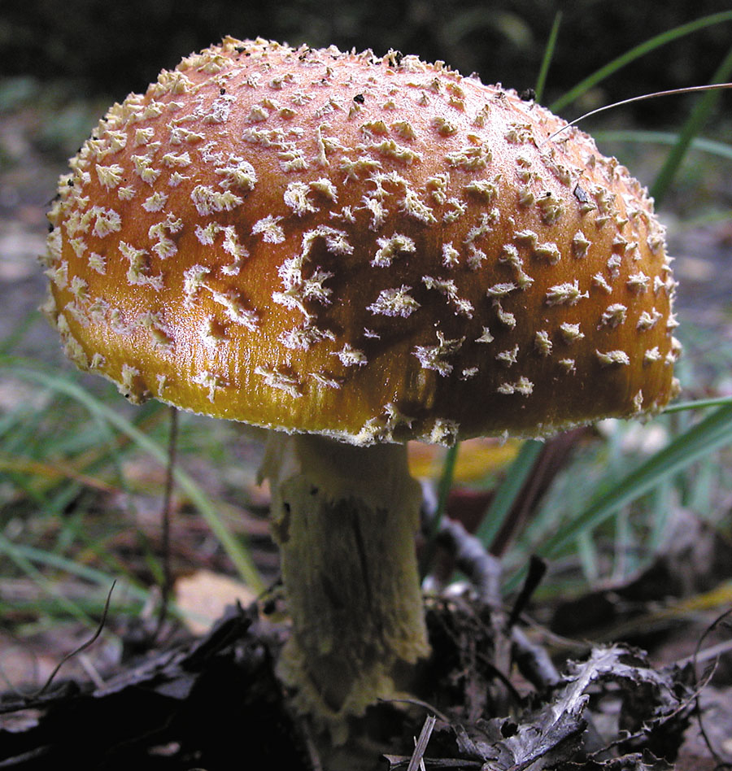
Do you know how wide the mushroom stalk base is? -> Approximately 2.0 cm.
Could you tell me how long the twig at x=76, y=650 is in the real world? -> My estimate is 1.9 cm.
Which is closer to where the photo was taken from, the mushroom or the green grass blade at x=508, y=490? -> The mushroom, I think.
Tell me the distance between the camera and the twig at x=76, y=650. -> Depth: 14.7 cm.
